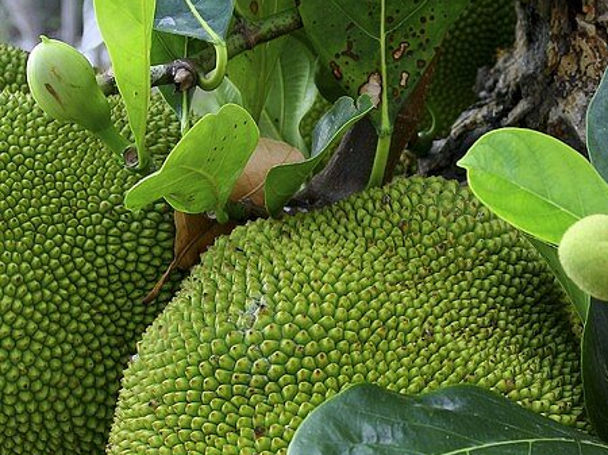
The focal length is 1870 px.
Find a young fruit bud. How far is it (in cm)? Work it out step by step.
Position in the image: (70, 91)
Endpoints: (34, 47), (120, 151)
Size in the image = √((120 - 34)² + (151 - 47)²) = 135 px
Real size ≈ 6.0 cm
Depth = focal length · real size / size in the image = 1870 · 6.0 / 135 = 83.1 cm
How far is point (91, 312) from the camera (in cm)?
90.9
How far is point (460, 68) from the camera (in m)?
1.176
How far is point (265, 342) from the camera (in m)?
0.813
